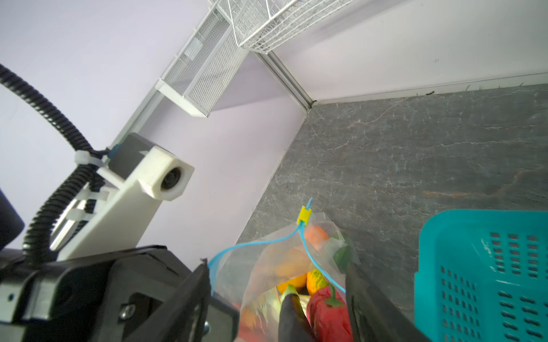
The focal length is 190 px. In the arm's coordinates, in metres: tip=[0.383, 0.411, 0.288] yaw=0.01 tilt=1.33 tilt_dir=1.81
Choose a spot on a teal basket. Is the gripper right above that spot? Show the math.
Teal basket: at (482, 274)
Spot straight below the gripper: (426, 327)
Gap right in the image: about 0.080 m
Gap up in the image: about 0.039 m
Image right, in the arm's axes = (cos(yaw), sin(yaw)) = (cos(0.01), sin(0.01)) = (1.000, 0.010)
Image up, in the arm's axes = (-sin(yaw), cos(yaw)) = (-0.010, 1.000)
Move = gap right * image right + gap up * image up = 0.080 * (1.000, 0.010) + 0.039 * (-0.010, 1.000) = (0.080, 0.040) m
Target = tip + move = (0.383, 0.411) + (0.080, 0.040) = (0.463, 0.451) m
Distance to move = sqrt(0.080^2 + 0.040^2) = 0.089 m
Lined up (within 0.02 m)? 0.089 >= 0.02, so no
